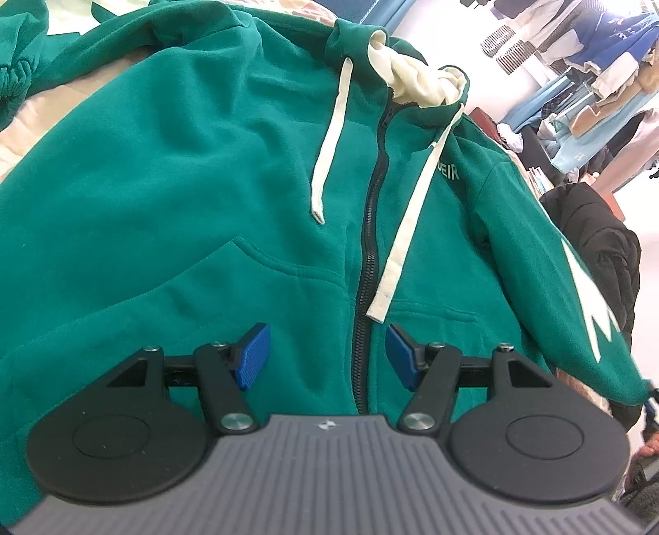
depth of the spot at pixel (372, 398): 19.4 cm
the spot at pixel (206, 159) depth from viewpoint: 20.4 cm
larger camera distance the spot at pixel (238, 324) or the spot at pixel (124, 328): the spot at pixel (238, 324)
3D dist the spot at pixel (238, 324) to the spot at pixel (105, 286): 7.7 cm
